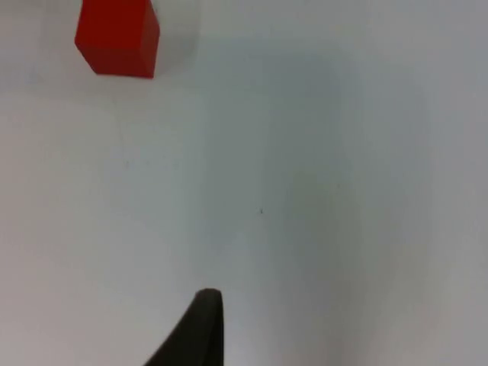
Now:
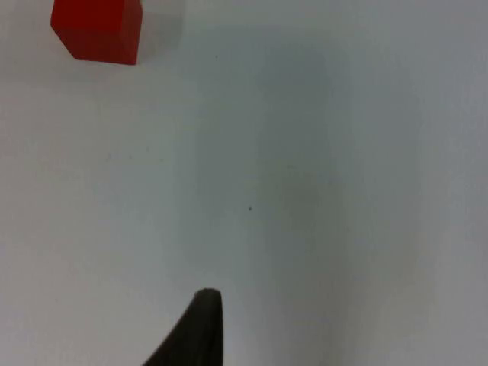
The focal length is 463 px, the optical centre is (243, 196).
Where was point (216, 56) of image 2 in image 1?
[228, 70]
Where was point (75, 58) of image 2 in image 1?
[96, 73]
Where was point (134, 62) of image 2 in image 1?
[152, 76]
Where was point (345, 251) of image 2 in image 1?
[351, 254]
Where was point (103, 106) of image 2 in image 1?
[122, 117]
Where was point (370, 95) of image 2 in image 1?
[375, 106]
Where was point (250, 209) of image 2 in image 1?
[260, 213]
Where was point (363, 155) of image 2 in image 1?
[368, 162]
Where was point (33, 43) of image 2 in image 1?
[58, 59]
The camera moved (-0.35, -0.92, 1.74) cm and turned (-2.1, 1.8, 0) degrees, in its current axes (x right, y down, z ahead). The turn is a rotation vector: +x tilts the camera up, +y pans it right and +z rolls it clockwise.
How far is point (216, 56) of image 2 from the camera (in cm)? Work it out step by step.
Match in image 1: (228, 70)
Lens distortion: small
With the camera's turn undone = (228, 70) rotated by (2.1, -1.8, 0) degrees = (213, 51)
Disparity in y = 51 - 56 = -5 px, too small to triangulate
Depth ≈ 37.0 cm
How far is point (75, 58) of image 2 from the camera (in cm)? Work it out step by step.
Match in image 1: (96, 73)
Lens distortion: small
With the camera's turn undone = (96, 73) rotated by (2.1, -1.8, 0) degrees = (78, 53)
Disparity in y = 53 - 58 = -5 px, too small to triangulate
Depth ≈ 36.5 cm
